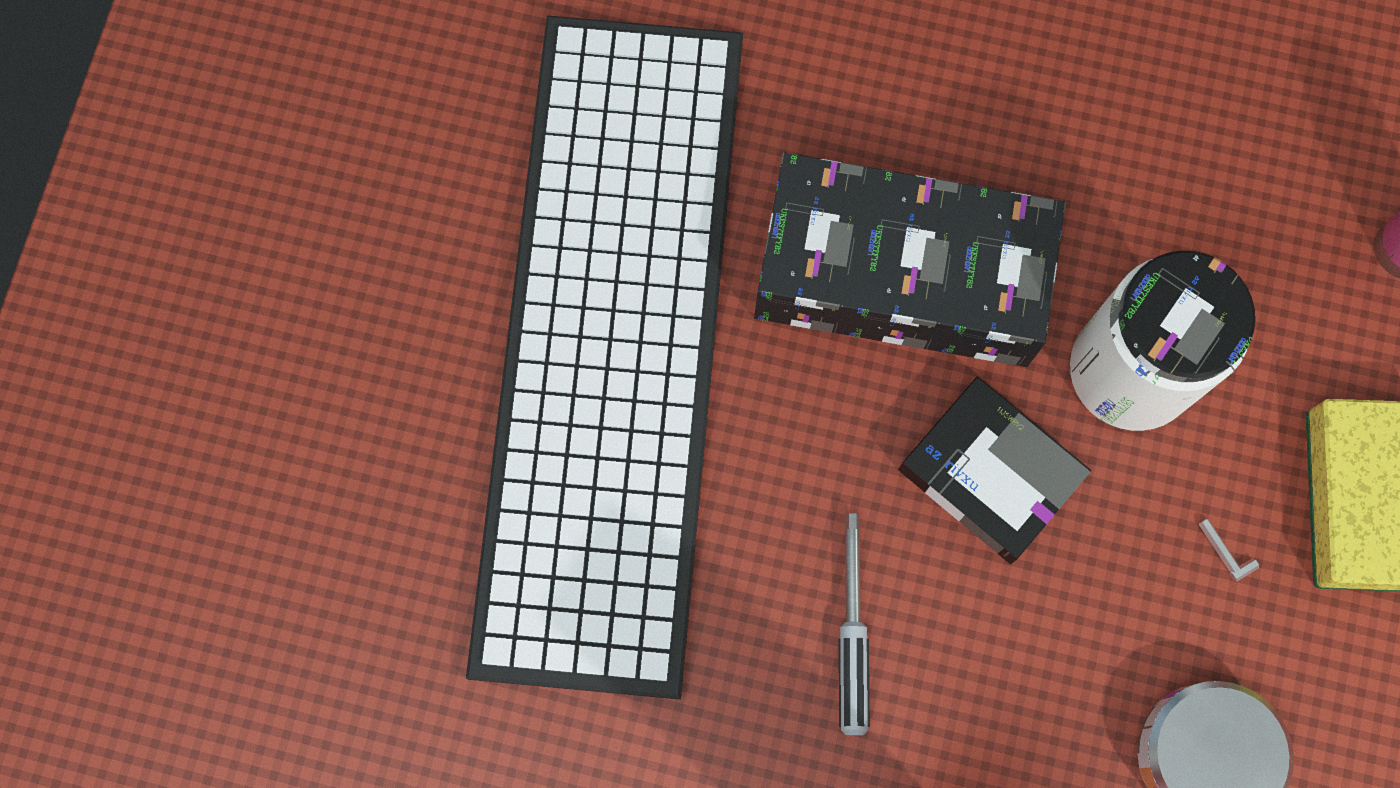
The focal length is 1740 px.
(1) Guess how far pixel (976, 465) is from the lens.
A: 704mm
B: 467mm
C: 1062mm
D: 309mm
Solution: C
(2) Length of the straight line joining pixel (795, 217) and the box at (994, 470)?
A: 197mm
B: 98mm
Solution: A
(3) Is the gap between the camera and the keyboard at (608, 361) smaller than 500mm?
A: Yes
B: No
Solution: B
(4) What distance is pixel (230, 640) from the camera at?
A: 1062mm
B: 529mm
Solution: A
